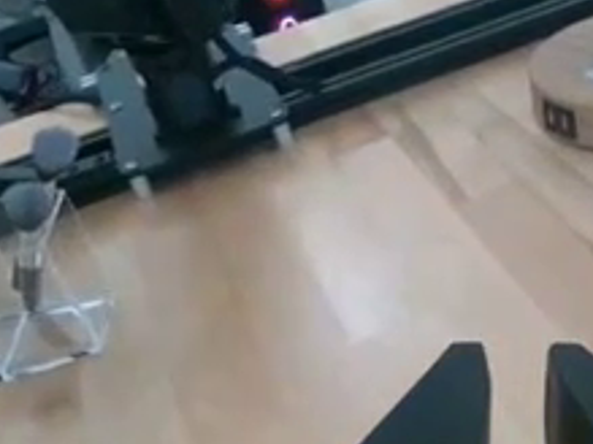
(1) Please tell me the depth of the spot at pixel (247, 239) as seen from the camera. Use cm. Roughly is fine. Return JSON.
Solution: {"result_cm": 57}
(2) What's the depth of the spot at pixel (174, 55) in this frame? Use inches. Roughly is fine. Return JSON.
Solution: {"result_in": 25}
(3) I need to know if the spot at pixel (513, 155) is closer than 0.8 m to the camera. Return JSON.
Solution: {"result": true}
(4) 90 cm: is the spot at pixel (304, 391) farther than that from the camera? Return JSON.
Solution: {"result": false}
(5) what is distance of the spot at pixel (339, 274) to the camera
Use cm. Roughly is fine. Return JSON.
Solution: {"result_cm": 51}
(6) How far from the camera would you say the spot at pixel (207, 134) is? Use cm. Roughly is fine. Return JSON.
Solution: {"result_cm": 64}
